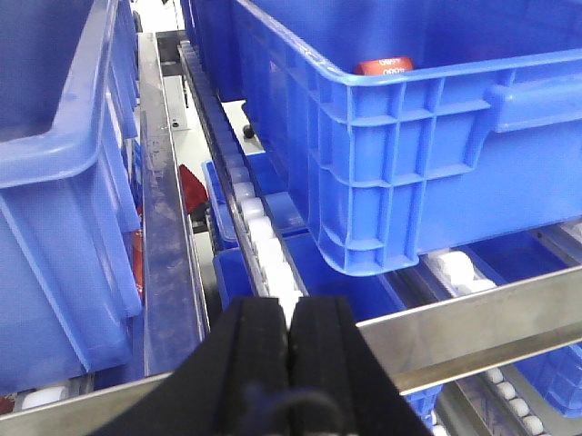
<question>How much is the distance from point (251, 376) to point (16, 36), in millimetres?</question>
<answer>584</answer>
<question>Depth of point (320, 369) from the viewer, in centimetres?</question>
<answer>8.3</answer>
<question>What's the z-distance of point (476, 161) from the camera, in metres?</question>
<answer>0.322</answer>
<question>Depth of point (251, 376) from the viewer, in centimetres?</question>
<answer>8.2</answer>
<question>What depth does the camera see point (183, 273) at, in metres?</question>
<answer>0.322</answer>
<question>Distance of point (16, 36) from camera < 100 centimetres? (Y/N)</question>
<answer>Y</answer>
